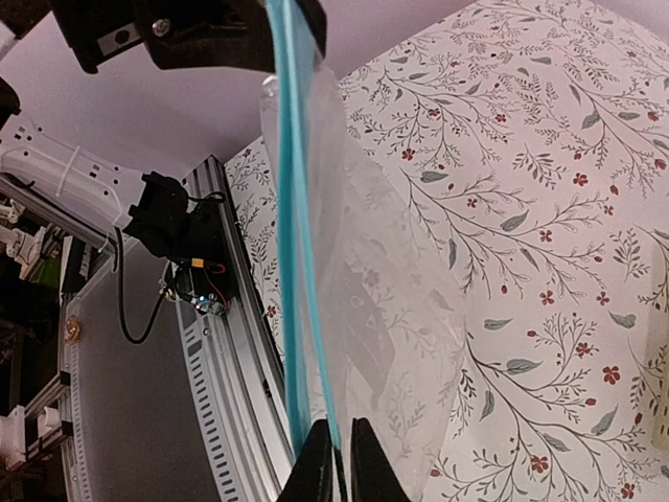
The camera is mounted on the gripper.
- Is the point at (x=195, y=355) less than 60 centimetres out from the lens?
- yes
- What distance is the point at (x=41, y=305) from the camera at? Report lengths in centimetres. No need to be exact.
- 249 centimetres
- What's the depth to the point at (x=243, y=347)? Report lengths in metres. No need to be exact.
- 0.41 metres
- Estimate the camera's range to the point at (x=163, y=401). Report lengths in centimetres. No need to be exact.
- 43 centimetres
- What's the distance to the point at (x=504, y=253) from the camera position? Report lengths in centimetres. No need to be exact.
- 32 centimetres
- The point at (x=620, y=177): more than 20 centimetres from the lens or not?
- yes
